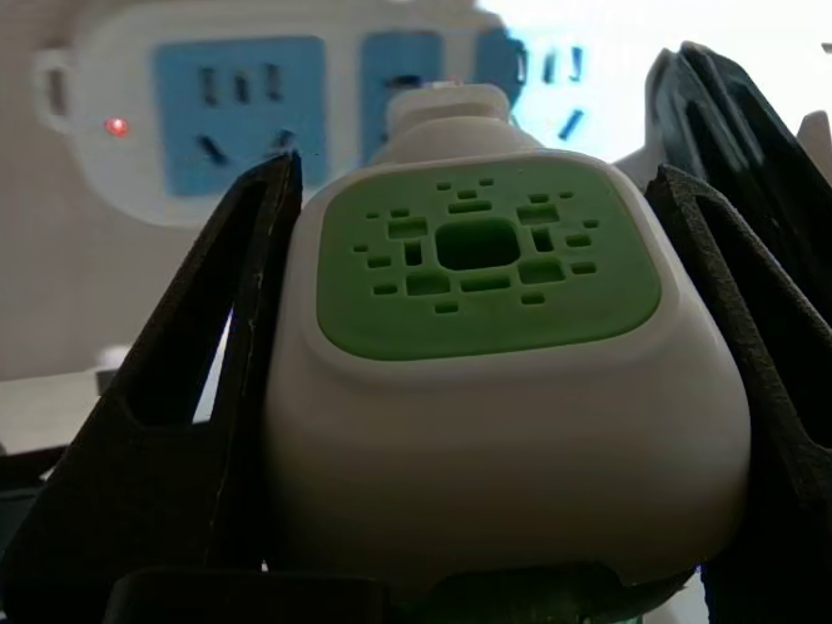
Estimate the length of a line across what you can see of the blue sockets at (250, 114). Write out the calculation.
Physical span ≈ 4.0 cm
Endpoints: (160, 121), (323, 109)
Span in the image = √((323 − 160)² + (121 − 109)²) = 163 px
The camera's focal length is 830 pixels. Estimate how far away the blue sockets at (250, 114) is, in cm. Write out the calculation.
Distance = focal length × physical span ÷ span in the image = 830 × 4.0 ÷ 163 = 20.4 cm
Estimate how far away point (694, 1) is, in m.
0.214
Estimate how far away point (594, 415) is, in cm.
7.2
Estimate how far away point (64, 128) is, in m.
0.197
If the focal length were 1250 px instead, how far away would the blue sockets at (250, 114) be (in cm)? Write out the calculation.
Distance = focal length × physical span ÷ span in the image = 1250 × 4.0 ÷ 163 = 30.7 cm
